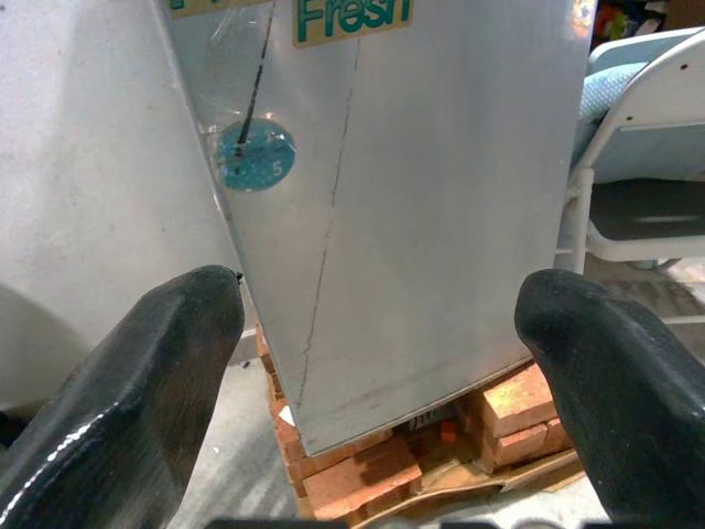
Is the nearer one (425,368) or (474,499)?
(425,368)

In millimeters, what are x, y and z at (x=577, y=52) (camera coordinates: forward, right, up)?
(498, 247, 235)

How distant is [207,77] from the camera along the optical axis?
36.6cm

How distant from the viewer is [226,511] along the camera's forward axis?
0.844 m

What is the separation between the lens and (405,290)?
56.4cm

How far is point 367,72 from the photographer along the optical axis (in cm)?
40.8

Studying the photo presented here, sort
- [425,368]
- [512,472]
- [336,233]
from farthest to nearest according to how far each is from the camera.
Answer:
[512,472] → [425,368] → [336,233]

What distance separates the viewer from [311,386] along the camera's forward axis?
0.595m

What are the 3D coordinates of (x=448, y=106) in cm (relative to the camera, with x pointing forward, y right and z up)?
(45.9, 9.5, 16.0)

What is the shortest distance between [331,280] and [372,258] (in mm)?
54

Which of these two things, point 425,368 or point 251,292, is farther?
point 425,368

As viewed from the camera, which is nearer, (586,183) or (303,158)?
(303,158)

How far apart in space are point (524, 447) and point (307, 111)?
0.688m

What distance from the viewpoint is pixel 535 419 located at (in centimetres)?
75.8

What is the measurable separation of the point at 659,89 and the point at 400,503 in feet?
2.486

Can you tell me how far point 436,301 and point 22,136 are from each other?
752 millimetres

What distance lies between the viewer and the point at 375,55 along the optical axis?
40.3 centimetres

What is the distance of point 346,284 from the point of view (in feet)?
1.724

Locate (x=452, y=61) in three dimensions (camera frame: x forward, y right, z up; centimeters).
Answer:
(43.6, 9.4, 19.6)

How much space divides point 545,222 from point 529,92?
193 millimetres

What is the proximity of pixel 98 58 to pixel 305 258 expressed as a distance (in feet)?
1.840

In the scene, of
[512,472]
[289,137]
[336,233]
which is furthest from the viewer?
[512,472]

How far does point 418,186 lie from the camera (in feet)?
1.618
